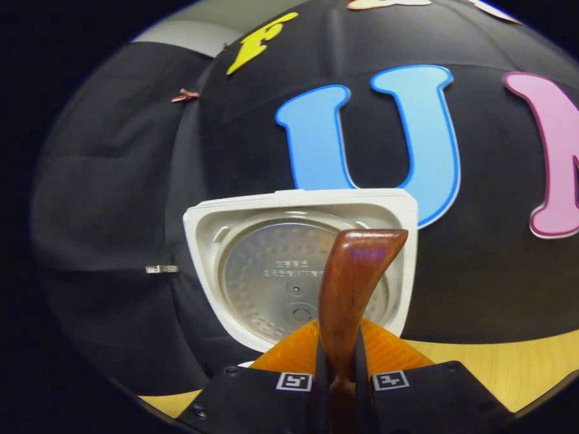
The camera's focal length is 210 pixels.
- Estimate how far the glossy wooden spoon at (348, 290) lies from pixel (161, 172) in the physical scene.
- It comes to 72.4 cm.
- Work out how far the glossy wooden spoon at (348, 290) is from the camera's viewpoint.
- Roughly 8.0 cm.
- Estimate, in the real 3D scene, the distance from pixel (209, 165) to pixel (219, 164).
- Straight line: 5.5 cm.
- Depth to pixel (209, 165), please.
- I'd say 52.9 cm.
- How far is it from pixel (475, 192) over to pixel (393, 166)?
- Best guess: 12.2 cm.
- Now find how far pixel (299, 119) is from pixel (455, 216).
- Just about 30.3 cm.
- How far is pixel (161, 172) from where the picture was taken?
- Pixel (161, 172) sits about 59.8 cm away.
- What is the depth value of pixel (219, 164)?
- Somewhere near 49.7 cm.
